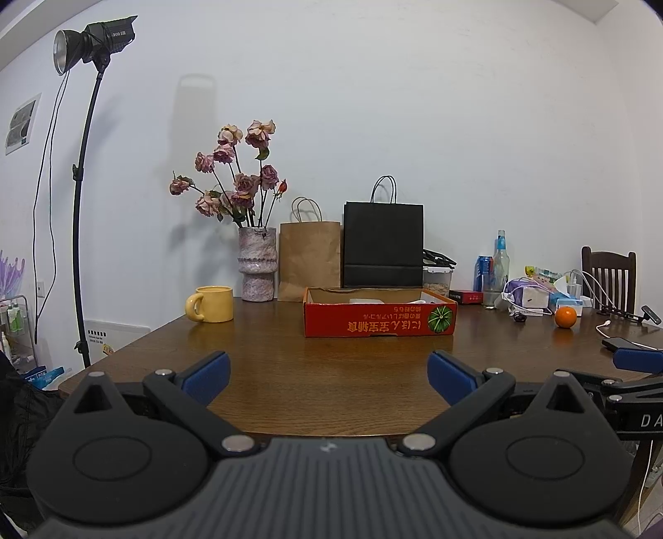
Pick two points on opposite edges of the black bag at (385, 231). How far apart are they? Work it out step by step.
Real span ≈ 25.6 cm
Opposite edges: (343, 231), (423, 231)
Span in pixels = 423 - 343 = 80 px
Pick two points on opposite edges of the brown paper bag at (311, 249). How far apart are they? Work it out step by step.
Real span ≈ 20.9 cm
Opposite edges: (279, 248), (340, 250)
Span in pixels = √((340 - 279)² + (250 - 248)²) = 61 px
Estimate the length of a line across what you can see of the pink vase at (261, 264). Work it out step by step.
Real span ≈ 12.3 cm
Opposite edges: (239, 264), (277, 264)
Span in pixels = 277 - 239 = 38 px
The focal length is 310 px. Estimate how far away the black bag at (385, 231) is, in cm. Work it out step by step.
Distance = focal length · real span / span in pixels = 310 · 25.6 / 80 = 99.2 cm
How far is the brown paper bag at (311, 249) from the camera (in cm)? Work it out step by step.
Distance = focal length · real span / span in pixels = 310 · 20.9 / 61 = 106.2 cm
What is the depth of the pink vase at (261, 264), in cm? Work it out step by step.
Distance = focal length · real span / span in pixels = 310 · 12.3 / 38 = 100.3 cm
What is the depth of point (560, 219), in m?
1.046
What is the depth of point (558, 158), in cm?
101.9
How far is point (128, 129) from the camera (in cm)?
103.4
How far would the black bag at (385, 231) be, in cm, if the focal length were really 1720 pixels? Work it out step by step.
Distance = focal length · real span / span in pixels = 1720 · 25.6 / 80 = 550.4 cm
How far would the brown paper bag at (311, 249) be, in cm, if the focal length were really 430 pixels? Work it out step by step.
Distance = focal length · real span / span in pixels = 430 · 20.9 / 61 = 147.3 cm
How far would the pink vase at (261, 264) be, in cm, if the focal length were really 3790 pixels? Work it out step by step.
Distance = focal length · real span / span in pixels = 3790 · 12.3 / 38 = 1226.8 cm
